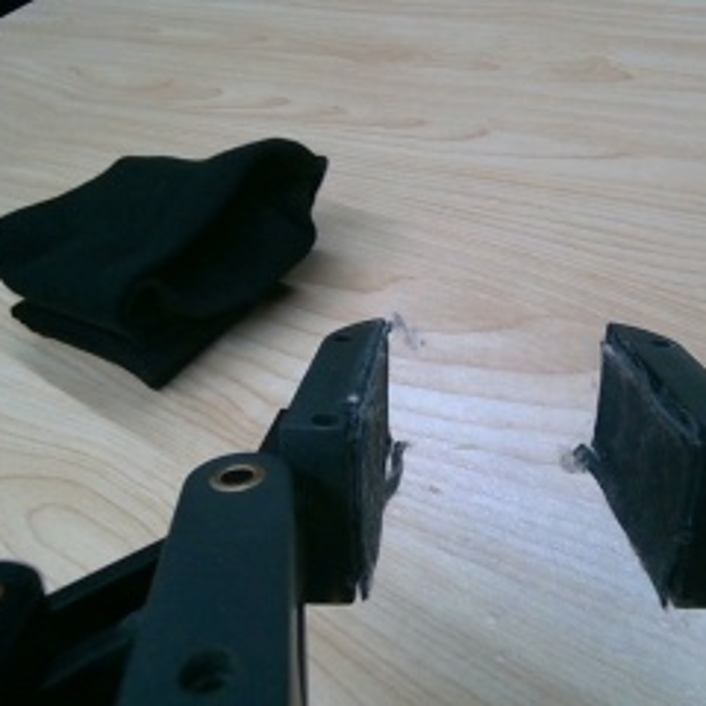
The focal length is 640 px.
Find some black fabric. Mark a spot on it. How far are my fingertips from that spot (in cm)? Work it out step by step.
Where the fingertips would meet: at (493, 402), depth ≈ 11.2 cm
Black fabric: at (139, 257), depth ≈ 19.4 cm
Forward = object depth − fingertip depth = 19.4 − 11.2 = 8.2 cm
Right of the fingertips ≈ -10.1 cm
Down from the fingertips ≈ -3.8 cm
Total distance = √(forward² + right² + down²) = √(8.2² + (-10.1)² + (-3.8)²) = 13.6 cm
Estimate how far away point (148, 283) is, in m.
0.189
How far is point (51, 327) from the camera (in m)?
0.223
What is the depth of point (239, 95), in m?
0.348
